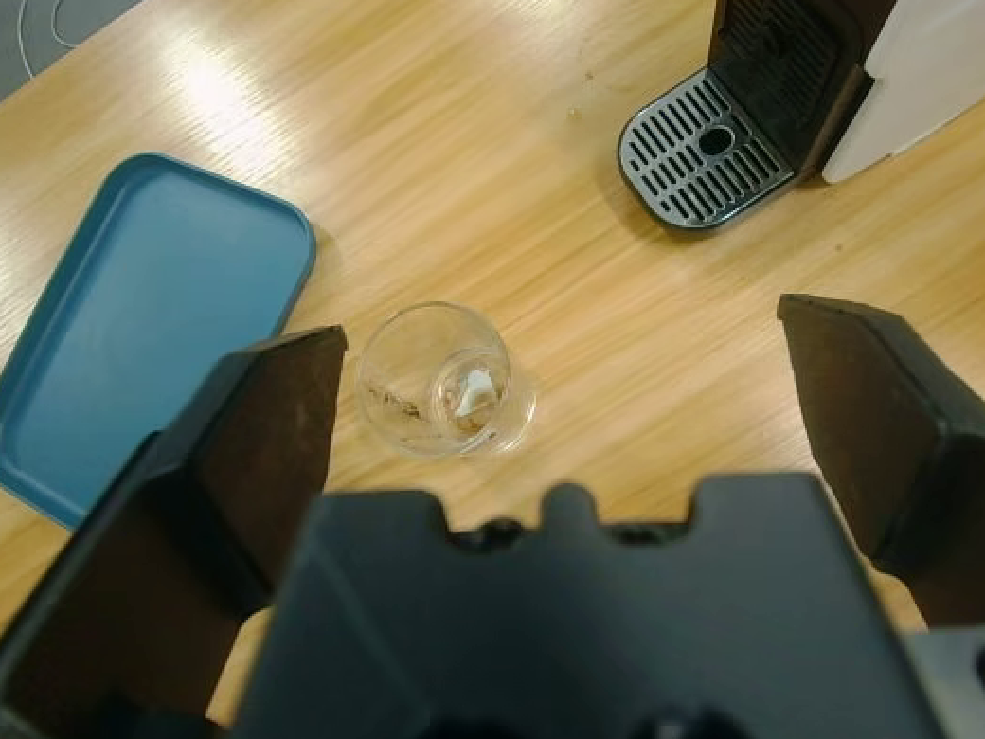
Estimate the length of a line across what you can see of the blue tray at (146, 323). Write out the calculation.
Real span ≈ 24.5 cm
Edge pixels: (47, 516), (233, 182)
Span in the image = √((233 - 47)² + (516 - 182)²) = 382 px
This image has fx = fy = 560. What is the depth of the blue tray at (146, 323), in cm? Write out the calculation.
Distance = focal length × real span / span in the image = 560 × 24.5 / 382 = 35.9 cm
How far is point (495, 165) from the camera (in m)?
0.359
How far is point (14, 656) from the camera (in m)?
0.051
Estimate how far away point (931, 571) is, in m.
0.081
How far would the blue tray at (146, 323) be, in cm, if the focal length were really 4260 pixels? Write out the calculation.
Distance = focal length × real span / span in the image = 4260 × 24.5 / 382 = 273.2 cm
